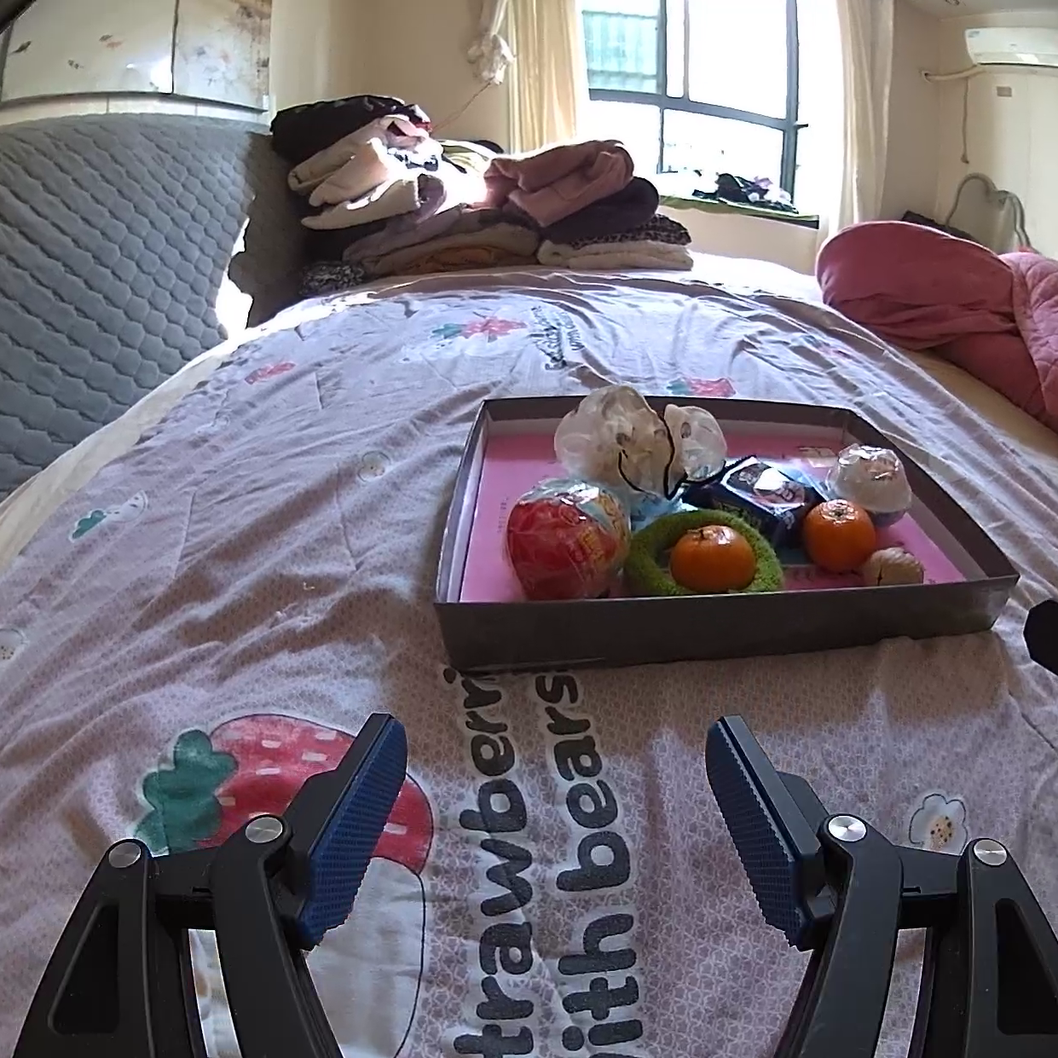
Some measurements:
The depth of the toy egg near (567, 536) is 20.6 cm.
From the image, the width of the toy egg near (567, 536) is estimated at 5.3 cm.
